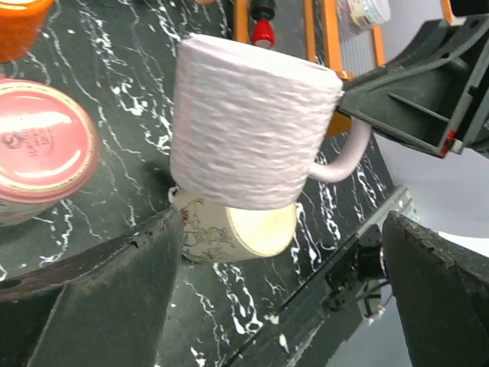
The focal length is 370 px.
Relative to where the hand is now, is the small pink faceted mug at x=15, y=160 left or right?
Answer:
left
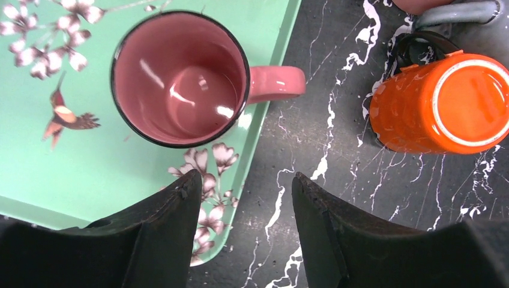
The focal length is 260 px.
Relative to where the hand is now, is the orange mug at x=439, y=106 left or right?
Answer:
right
